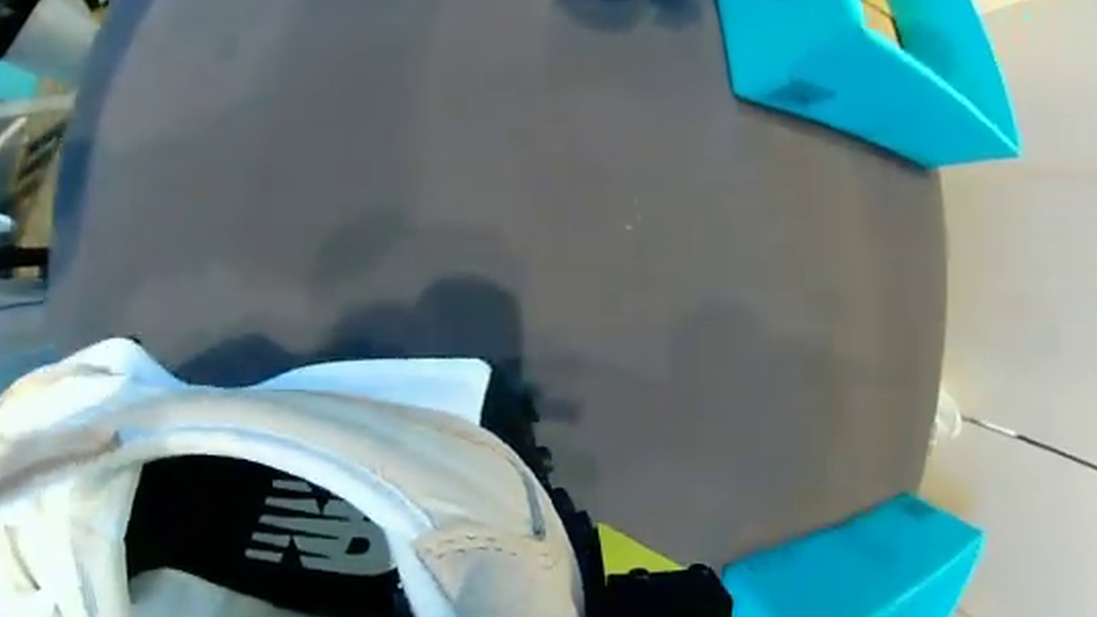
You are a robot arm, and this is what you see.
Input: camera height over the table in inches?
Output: 10.9
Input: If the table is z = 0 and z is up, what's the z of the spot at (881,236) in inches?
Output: 0.0
